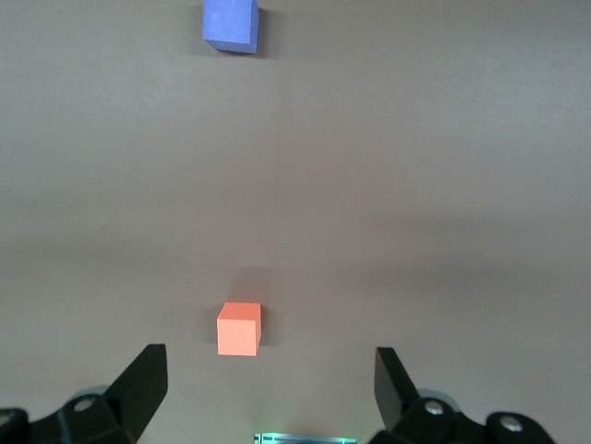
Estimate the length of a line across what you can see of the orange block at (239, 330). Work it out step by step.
Physical size ≈ 8.2 cm
Edge pixels: (239, 302), (239, 354)
Apparent size = 354 − 302 = 52 px
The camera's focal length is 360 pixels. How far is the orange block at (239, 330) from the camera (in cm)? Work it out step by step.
Depth = focal length × physical size ÷ apparent size = 360 × 8.2 ÷ 52 = 56.8 cm
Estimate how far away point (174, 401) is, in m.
0.67
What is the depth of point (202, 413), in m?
0.67
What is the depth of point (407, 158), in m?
0.54
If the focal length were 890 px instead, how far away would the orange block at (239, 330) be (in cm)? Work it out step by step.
Depth = focal length × physical size ÷ apparent size = 890 × 8.2 ÷ 52 = 140.3 cm
